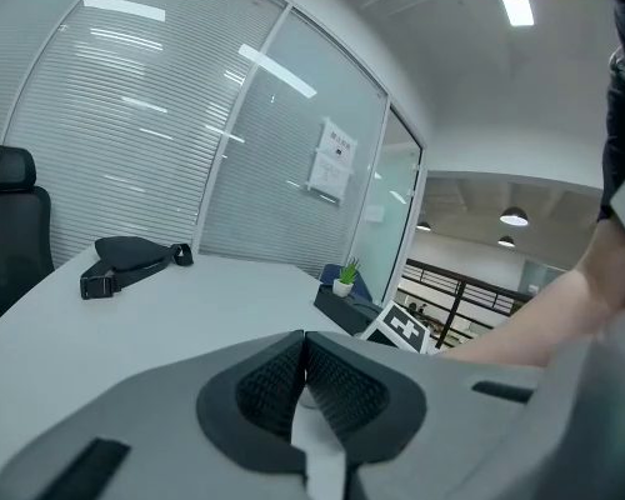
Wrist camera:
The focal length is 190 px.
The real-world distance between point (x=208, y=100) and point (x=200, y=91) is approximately 5 centimeters.
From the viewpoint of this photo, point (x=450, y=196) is 467 centimeters away.
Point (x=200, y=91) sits 59 centimeters from the camera.
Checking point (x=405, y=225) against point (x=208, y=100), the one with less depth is point (x=208, y=100).
